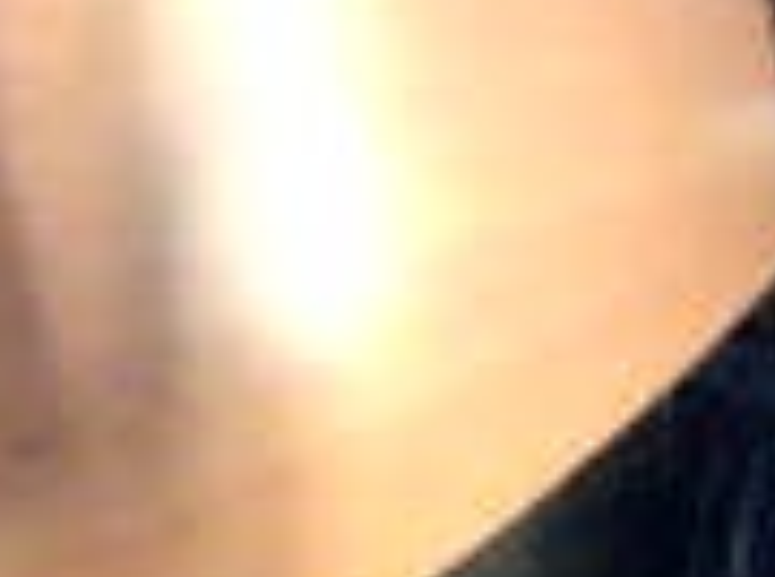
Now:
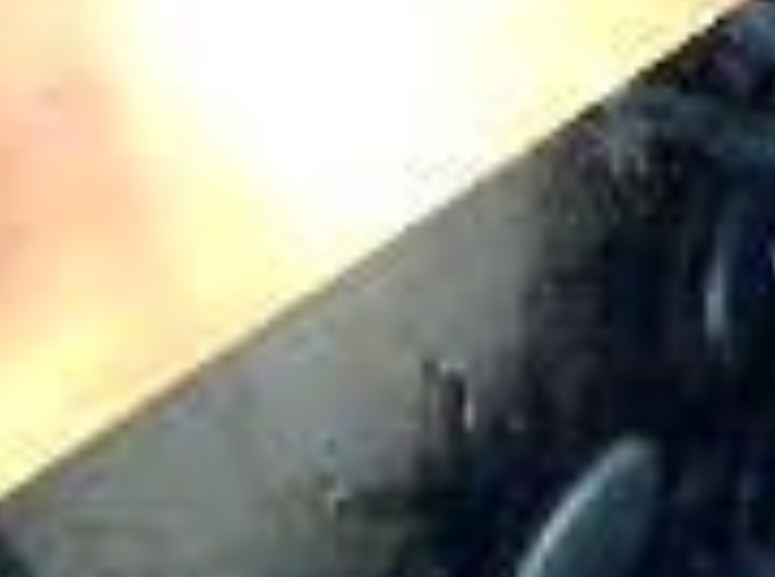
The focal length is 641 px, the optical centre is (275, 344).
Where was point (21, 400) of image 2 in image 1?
out of view
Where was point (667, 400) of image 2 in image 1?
out of view
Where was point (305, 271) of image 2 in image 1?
out of view
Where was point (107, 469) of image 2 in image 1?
out of view
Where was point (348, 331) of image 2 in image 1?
out of view
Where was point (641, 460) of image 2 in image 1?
out of view
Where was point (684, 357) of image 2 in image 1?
out of view
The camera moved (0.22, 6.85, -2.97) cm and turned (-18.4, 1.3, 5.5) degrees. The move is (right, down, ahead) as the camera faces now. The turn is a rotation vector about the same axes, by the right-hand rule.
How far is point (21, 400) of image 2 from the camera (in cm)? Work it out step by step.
In image 1: out of view, so can't triangulate
Estimated depth: about 23.4 cm
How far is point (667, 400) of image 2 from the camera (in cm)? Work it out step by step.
In image 1: out of view, so can't triangulate
Estimated depth: about 227.5 cm
